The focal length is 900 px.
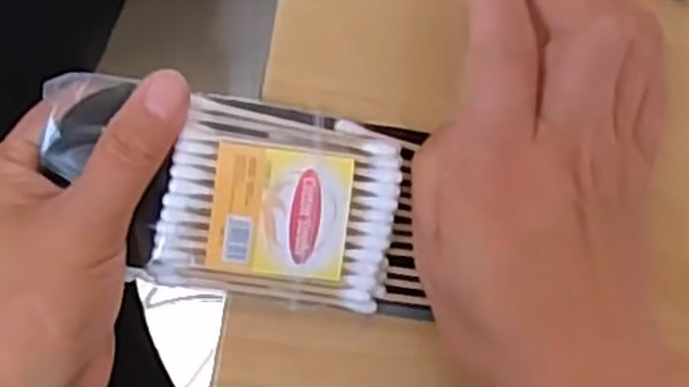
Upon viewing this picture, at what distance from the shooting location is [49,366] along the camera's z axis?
0.24 m

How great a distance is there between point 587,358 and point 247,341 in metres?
0.10

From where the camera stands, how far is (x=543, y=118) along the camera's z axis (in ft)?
0.89

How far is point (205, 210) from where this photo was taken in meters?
0.28

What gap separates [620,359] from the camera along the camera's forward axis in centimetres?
26.9

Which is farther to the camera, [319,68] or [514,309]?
[319,68]

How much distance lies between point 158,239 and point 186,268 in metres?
0.01

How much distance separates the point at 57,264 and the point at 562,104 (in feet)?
0.50

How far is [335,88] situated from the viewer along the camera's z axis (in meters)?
0.29

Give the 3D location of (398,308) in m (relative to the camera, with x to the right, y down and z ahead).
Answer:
(0.017, 0.037, 0.295)

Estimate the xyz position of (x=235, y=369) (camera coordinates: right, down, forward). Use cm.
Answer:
(-3.6, 5.7, 29.2)

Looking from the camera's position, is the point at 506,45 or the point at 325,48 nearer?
the point at 506,45

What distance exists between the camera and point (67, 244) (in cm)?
25.1

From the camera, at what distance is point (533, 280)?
26.6 cm

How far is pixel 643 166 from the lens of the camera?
0.30m

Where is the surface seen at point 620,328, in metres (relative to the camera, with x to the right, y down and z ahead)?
(0.079, 0.039, 0.274)

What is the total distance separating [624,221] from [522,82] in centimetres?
5.6

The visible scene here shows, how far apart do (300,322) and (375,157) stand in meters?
0.06

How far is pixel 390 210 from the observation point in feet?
0.95

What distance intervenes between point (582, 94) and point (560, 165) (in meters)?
0.02

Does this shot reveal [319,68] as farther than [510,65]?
Yes
